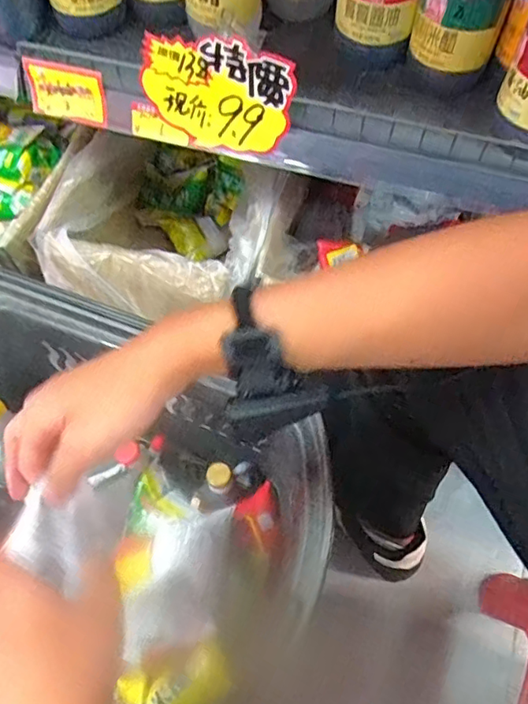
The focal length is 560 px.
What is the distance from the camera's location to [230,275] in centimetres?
62.3

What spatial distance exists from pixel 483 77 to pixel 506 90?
8.2cm

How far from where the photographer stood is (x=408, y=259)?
31.7 cm

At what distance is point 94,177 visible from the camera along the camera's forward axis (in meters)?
0.713

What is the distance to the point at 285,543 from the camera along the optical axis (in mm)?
629

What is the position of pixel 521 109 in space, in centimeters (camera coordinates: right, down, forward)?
(23.7, -22.3, 52.3)

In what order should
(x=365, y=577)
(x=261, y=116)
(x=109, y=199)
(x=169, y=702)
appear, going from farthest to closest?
(x=365, y=577), (x=109, y=199), (x=261, y=116), (x=169, y=702)

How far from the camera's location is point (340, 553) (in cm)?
83.8

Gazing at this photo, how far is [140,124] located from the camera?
2.035 feet

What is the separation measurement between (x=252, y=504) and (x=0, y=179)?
1.766 ft

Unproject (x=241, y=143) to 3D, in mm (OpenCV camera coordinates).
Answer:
(-24, -221, 601)

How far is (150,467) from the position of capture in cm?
66.9

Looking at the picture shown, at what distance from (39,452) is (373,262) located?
24.1cm

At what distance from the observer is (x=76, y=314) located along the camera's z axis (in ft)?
1.920

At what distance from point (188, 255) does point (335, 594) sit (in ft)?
1.830

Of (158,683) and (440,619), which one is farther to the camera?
(440,619)

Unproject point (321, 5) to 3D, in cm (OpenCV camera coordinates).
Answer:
(6.4, -38.1, 62.7)

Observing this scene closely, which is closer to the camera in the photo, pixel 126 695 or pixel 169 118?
pixel 126 695

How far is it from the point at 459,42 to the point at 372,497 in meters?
0.499

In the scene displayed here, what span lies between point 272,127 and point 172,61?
116 mm

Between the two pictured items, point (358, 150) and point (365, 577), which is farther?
point (365, 577)

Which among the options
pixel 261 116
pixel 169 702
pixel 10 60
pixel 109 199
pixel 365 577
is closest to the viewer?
pixel 169 702

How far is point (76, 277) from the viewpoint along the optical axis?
2.135 ft
